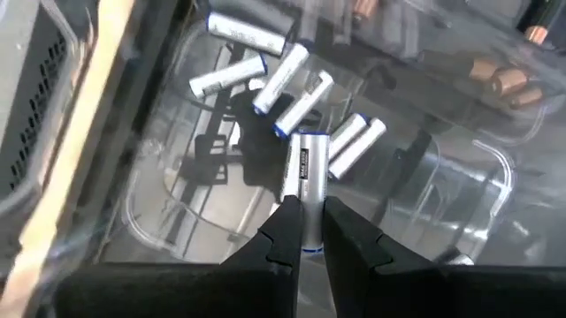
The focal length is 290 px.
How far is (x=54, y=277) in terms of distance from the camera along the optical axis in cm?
16.6

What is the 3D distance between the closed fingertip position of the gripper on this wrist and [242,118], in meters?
0.08

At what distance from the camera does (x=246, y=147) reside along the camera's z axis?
0.573 ft

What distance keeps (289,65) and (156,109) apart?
82 millimetres

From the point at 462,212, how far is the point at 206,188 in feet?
0.56

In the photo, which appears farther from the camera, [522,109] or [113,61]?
[522,109]

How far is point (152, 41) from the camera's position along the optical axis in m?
0.15

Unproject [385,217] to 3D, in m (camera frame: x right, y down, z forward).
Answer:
(0.066, 0.038, 0.189)

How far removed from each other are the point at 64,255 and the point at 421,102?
23.2 cm

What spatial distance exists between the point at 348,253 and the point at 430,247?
154 mm

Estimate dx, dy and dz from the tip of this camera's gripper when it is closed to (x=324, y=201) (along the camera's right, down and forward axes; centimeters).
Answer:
(0.3, -0.6, -1.5)

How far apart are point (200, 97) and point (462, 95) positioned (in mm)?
161

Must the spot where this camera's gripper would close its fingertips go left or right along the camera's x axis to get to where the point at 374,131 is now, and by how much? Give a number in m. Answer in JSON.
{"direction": "right", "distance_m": 0.045}

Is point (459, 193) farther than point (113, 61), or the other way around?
point (459, 193)

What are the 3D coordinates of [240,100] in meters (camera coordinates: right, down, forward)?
(-0.026, -0.036, 0.169)

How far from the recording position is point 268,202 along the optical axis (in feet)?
0.59

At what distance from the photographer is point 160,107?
0.548 ft

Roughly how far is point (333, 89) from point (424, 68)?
5.8cm

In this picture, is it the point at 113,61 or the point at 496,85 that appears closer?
the point at 113,61

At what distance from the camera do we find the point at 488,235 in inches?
7.83

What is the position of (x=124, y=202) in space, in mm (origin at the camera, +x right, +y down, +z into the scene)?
(-99, 26, 175)

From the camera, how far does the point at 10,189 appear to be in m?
0.15

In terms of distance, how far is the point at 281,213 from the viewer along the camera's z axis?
0.287 feet

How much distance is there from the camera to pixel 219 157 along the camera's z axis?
17.5 cm

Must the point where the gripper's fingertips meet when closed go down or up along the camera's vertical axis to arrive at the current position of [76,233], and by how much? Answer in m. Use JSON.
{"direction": "down", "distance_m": 0.023}
